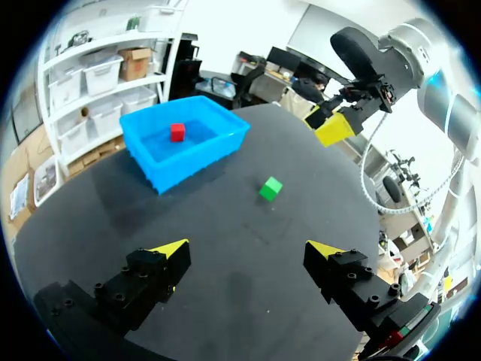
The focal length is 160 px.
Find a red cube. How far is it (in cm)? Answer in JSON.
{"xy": [177, 129], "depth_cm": 29.8}
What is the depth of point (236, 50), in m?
1.801
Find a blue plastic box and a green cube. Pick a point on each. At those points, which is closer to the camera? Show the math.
Blue plastic box: at (216, 131), depth ≈ 38.1 cm
Green cube: at (269, 191), depth ≈ 29.9 cm
Depths: 29.9 < 38.1
Closer: green cube
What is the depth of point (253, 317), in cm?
16.2
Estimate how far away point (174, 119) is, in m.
0.332
